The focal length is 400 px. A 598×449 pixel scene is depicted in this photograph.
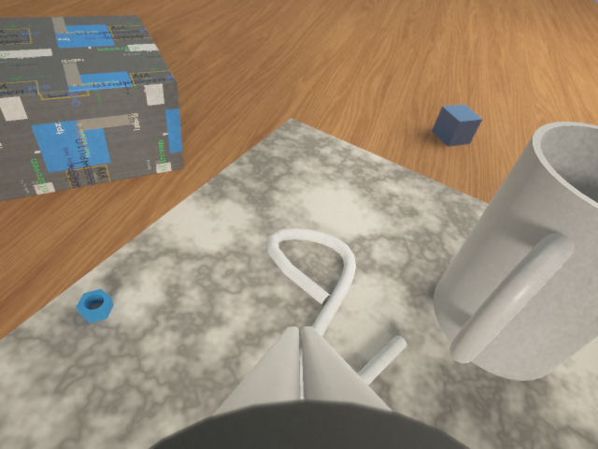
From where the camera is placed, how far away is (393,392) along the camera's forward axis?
0.595 feet

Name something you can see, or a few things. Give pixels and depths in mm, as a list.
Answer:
- nut [92,299]: 189 mm
- box [83,104]: 211 mm
- block [456,124]: 325 mm
- mug [505,242]: 162 mm

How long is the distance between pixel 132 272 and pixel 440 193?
0.212 meters

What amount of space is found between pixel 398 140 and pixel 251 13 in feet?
0.942

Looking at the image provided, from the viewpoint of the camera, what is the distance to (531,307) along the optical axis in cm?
16.2

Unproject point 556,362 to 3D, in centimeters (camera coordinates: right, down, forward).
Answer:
(11.7, 6.3, 18.3)

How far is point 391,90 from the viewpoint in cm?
40.0

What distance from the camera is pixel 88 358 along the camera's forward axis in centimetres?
17.3

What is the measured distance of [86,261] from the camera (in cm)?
20.8

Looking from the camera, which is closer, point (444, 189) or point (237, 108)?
point (444, 189)

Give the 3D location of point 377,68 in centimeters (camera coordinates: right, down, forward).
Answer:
(8.5, -16.7, 43.2)

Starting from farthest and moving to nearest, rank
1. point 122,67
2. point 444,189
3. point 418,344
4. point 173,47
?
point 173,47, point 444,189, point 122,67, point 418,344

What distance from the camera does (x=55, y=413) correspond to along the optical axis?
15.6 centimetres

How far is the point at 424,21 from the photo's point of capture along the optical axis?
57.0 cm

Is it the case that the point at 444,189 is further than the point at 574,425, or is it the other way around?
the point at 444,189

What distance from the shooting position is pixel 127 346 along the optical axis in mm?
179

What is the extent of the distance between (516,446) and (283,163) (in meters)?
0.210

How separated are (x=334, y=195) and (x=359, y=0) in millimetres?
457
